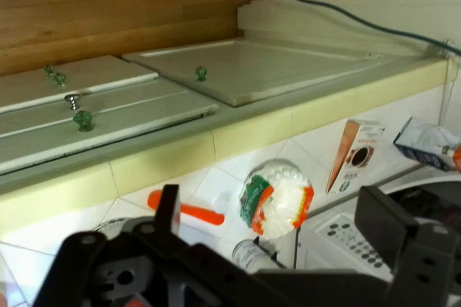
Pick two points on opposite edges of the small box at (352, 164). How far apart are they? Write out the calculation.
Physical span ≈ 15.9 cm
Opposite edges: (343, 191), (367, 120)
Apparent span = √((367 - 343)² + (191 - 120)²) = 75 px
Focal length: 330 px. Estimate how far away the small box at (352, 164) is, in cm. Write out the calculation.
Distance = focal length · physical span / apparent span = 330 · 15.9 / 75 = 70.0 cm
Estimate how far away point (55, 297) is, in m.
0.083
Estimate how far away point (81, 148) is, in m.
0.495
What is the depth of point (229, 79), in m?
0.728
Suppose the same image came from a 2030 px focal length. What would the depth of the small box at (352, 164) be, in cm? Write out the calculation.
Distance = focal length · physical span / apparent span = 2030 · 15.9 / 75 = 430.4 cm
